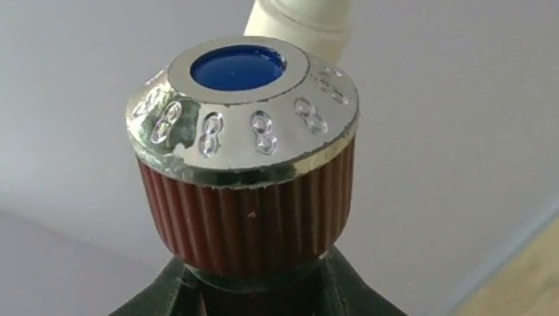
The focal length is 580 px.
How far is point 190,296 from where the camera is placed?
104 mm

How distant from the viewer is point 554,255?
66.2cm

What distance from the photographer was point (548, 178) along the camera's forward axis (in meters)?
0.697

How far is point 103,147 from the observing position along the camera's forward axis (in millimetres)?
804

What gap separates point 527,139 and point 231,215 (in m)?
0.647

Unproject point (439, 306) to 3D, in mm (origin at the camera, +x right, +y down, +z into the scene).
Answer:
(252, 234, 908)

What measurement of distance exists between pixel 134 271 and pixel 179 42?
46.3cm

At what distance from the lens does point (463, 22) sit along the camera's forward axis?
0.590 m

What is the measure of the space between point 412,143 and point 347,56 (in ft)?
0.464

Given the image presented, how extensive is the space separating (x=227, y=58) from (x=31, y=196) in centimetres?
90.4

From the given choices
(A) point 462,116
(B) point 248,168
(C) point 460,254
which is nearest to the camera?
(B) point 248,168

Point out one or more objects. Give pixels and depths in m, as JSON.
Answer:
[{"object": "ribbed knob", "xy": [244, 174], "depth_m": 0.085}]

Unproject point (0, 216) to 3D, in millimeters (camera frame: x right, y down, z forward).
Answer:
(-465, 98, 948)

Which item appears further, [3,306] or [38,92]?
[3,306]

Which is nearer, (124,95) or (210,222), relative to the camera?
(210,222)

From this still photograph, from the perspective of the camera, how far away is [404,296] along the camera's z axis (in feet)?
2.992

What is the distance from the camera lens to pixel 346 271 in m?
0.117

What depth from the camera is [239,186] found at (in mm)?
86
